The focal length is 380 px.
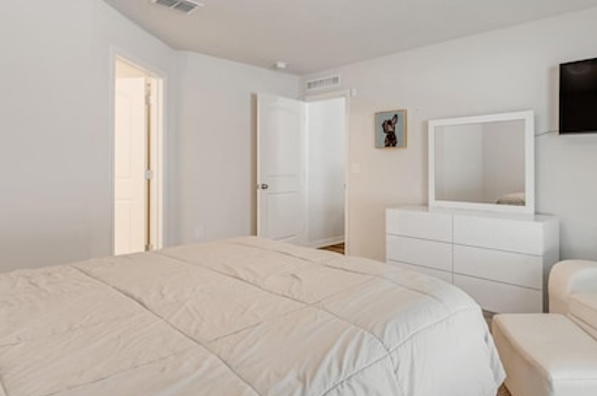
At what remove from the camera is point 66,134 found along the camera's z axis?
2847 mm

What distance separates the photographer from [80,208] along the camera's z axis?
2.95 m

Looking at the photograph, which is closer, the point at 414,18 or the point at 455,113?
the point at 414,18

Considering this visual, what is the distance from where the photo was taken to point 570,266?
209 centimetres

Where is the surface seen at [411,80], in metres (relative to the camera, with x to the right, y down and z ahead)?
(1.21, -1.25, 3.75)

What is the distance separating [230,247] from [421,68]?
107 inches

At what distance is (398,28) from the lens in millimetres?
3124

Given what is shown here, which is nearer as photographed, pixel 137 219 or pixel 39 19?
pixel 39 19

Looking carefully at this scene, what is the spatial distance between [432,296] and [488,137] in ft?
7.87

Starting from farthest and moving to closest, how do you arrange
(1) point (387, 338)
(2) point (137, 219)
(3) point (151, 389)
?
(2) point (137, 219) > (1) point (387, 338) > (3) point (151, 389)

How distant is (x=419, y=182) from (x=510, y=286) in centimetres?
142

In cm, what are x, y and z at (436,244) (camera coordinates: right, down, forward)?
(124, 41, 321)

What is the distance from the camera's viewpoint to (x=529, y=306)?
263cm

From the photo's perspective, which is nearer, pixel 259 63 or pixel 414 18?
pixel 414 18

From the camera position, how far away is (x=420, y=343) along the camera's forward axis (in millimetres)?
1107

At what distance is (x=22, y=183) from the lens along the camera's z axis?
8.95ft

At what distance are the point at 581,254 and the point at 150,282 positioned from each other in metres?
2.99

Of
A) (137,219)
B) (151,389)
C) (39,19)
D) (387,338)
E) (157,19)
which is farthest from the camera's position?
(137,219)

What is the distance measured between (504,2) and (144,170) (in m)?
3.62

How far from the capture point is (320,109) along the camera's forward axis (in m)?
5.69

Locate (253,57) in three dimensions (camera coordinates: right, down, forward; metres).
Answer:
(-0.47, -1.59, 4.23)

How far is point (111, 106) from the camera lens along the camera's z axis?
3.10m

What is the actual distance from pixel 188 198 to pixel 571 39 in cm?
392
